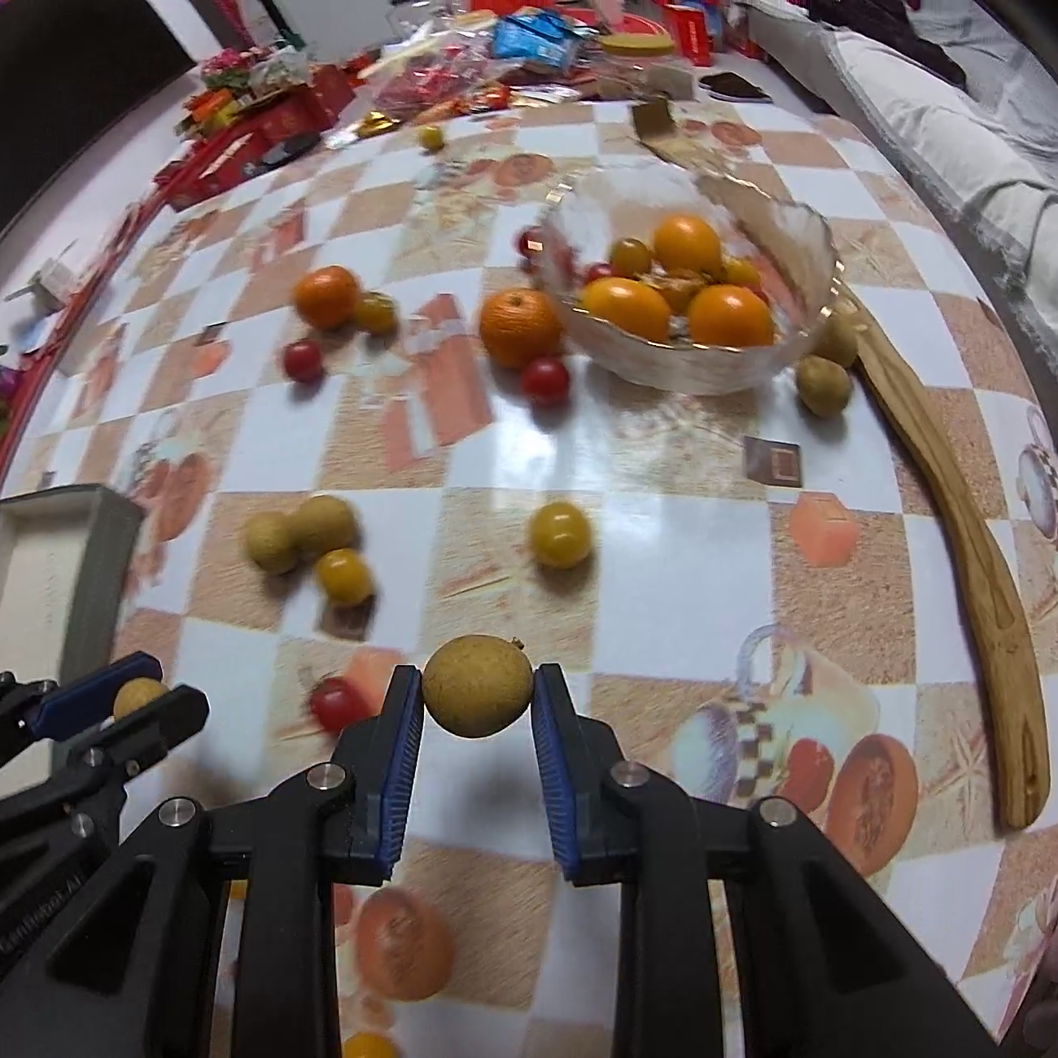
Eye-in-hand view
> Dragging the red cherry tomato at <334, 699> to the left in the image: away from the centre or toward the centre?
away from the centre
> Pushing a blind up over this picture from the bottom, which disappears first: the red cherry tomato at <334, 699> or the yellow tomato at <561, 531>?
the red cherry tomato
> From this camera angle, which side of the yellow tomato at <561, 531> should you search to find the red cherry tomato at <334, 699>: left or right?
left
